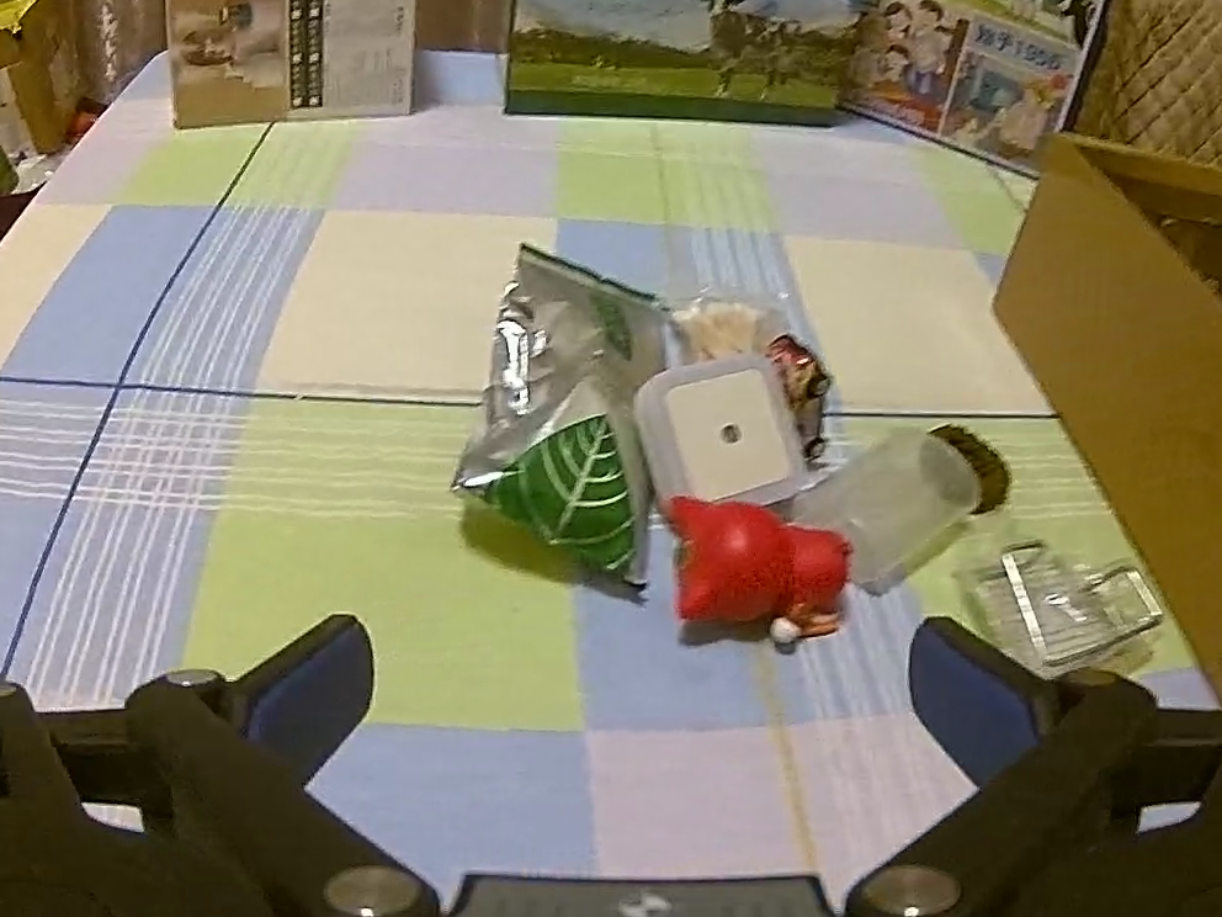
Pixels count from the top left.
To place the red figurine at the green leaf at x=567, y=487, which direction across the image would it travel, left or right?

Left.

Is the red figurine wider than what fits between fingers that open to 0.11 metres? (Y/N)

N.

